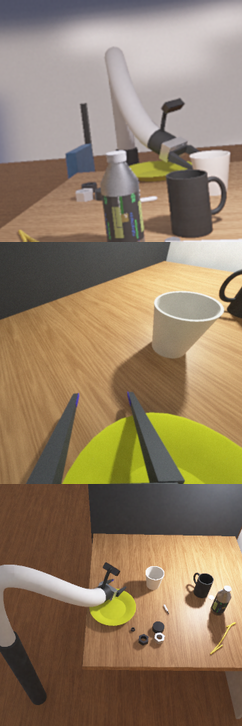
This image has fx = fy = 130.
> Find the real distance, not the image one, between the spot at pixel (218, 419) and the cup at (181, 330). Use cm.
11.9 centimetres
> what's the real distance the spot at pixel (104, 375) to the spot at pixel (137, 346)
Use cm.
approx 9.2 centimetres
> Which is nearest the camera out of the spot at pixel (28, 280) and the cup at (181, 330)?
The cup at (181, 330), by the look of it.
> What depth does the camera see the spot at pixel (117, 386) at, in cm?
Maybe 19.8 centimetres.
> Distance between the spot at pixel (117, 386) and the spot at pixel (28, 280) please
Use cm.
38.1 centimetres or so.
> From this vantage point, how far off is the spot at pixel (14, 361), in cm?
22.0 centimetres from the camera.
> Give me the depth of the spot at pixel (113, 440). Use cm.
14.0 centimetres, roughly.
